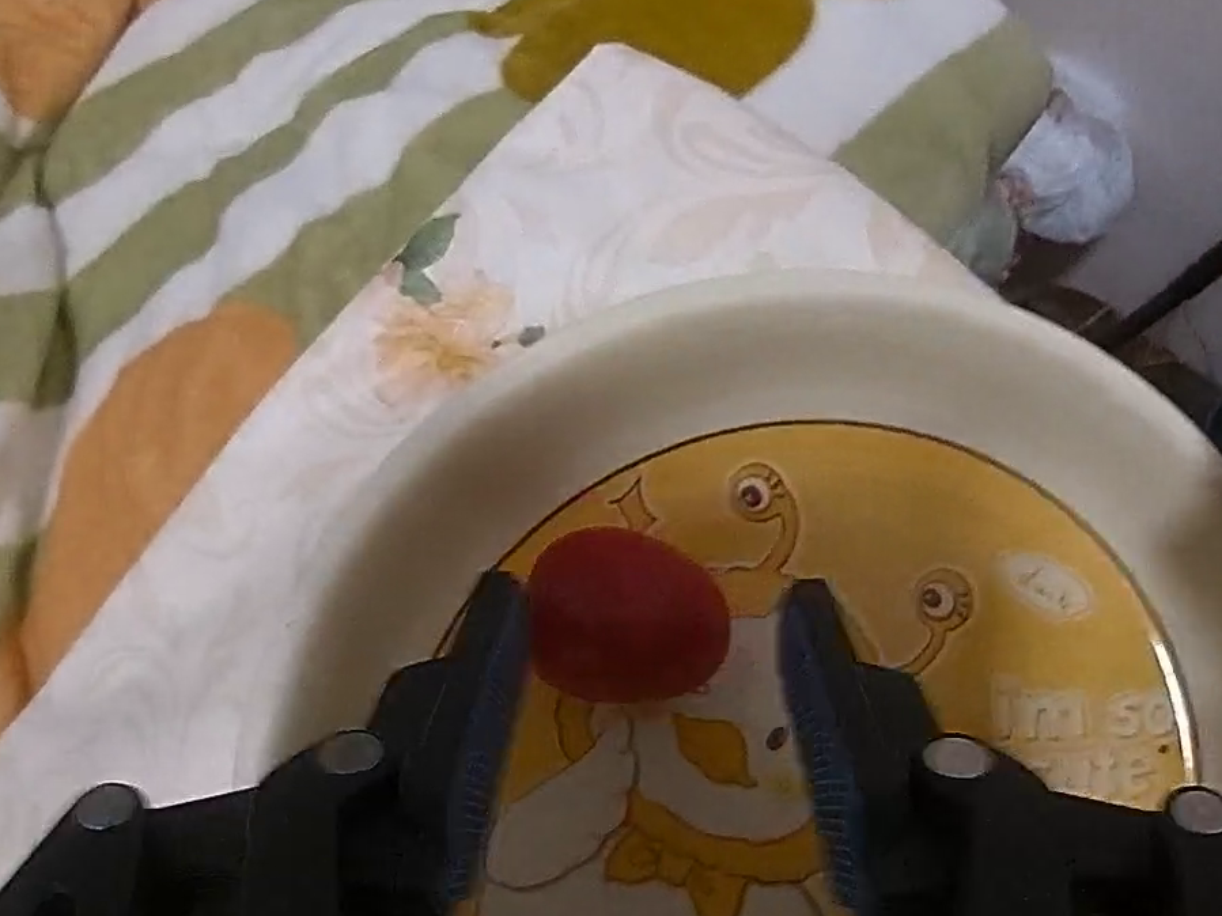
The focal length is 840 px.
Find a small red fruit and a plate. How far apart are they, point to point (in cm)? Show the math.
Small red fruit: pixel (628, 621), depth: about 12.7 cm
Plate: pixel (1221, 504), depth: about 13.8 cm
Difference across the image: about 11.7 cm
Depth difference = 13.8 - 12.7 = 1.1 cm
Distance = sqrt(difference across the image^2 + depth difference^2) = sqrt(11.7^2 + 1.1^2) = 11.8 cm
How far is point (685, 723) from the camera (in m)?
0.142
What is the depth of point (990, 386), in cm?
15.4
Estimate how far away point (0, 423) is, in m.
0.304
